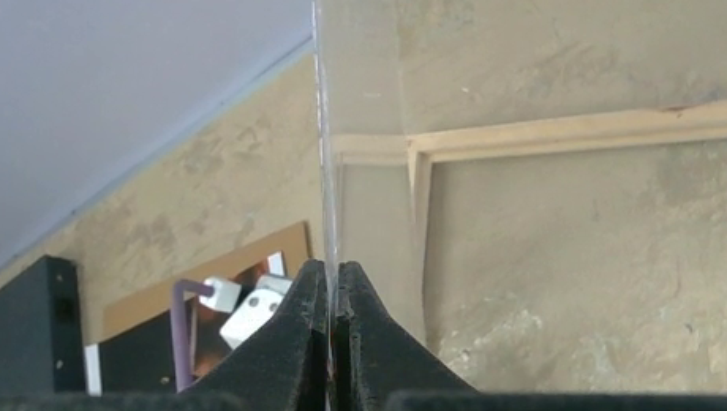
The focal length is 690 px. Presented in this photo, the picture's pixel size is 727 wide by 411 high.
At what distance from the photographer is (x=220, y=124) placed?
30.51 inches

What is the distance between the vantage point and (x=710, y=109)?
1.587 ft

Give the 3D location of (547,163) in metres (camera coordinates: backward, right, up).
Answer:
(-0.541, 0.143, 0.033)

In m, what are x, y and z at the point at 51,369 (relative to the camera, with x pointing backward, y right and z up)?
(-0.758, -0.352, -0.184)

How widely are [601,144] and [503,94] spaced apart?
0.320 feet

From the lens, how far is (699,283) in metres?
0.459

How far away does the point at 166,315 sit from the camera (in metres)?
0.736

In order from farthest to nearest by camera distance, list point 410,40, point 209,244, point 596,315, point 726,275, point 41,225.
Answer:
1. point 41,225
2. point 209,244
3. point 410,40
4. point 596,315
5. point 726,275

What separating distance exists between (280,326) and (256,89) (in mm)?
677

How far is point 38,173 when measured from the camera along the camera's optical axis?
84.1cm

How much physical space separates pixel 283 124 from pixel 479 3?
9.14 inches

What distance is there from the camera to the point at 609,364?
0.476 metres

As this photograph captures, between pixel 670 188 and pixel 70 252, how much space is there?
28.10 inches

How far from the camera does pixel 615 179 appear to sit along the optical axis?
1.667ft

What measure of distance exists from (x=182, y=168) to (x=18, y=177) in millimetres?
226

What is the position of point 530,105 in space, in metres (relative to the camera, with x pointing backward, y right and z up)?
(-0.564, 0.135, 0.082)

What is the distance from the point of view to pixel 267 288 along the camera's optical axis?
1.389ft

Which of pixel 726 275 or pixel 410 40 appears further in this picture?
pixel 410 40

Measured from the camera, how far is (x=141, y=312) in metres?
0.763

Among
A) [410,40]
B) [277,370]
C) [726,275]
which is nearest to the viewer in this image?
[277,370]

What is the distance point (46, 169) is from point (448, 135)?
0.527m

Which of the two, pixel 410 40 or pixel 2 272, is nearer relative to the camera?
pixel 410 40

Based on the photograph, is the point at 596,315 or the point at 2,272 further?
the point at 2,272
